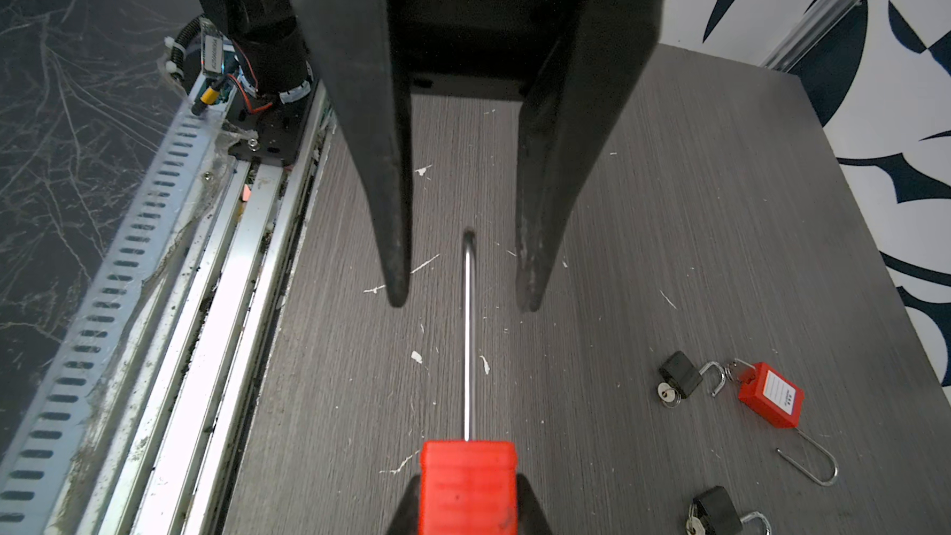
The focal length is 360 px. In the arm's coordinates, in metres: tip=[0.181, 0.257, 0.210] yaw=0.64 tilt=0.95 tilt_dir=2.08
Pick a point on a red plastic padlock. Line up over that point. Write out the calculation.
Red plastic padlock: pixel (770, 394)
Spot straight below the gripper: (462, 492)
Offset right in the picture ≈ 0.326 m
Offset up in the picture ≈ 0.069 m
Picture right, in the arm's axes = (cos(yaw), sin(yaw)) = (cos(0.64), sin(0.64)) = (0.802, 0.597)
Picture up, in the arm's axes = (-sin(yaw), cos(yaw)) = (-0.597, 0.802)
Move = offset right × picture right + offset up × picture up = 0.326 × (0.802, 0.597) + 0.069 × (-0.597, 0.802) = (0.220, 0.250) m
Target = tip + move = (0.181, 0.257) + (0.220, 0.250) = (0.401, 0.507) m
Distance to move = √(0.220² + 0.250²) = 0.333 m
Lined up before moving (within 0.02 m)? 0.333 ≥ 0.02, so no
